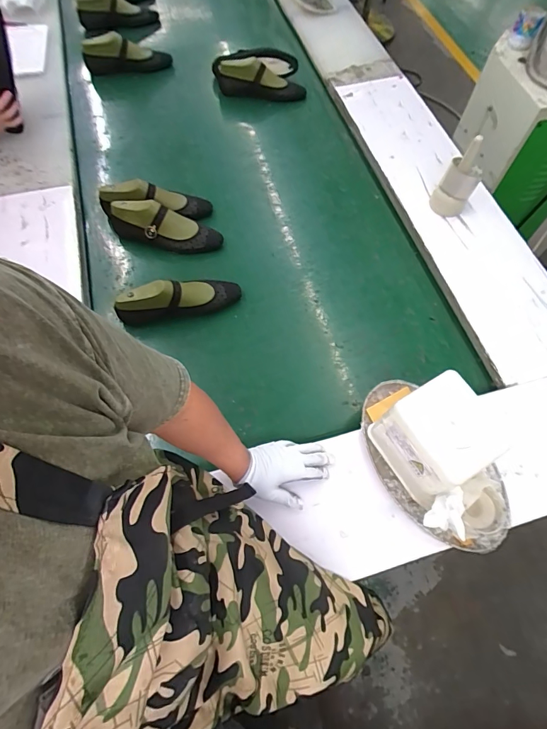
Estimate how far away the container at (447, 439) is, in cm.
67.0
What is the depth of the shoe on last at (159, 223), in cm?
102.6
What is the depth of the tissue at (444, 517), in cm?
61.2
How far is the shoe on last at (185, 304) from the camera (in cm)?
91.0
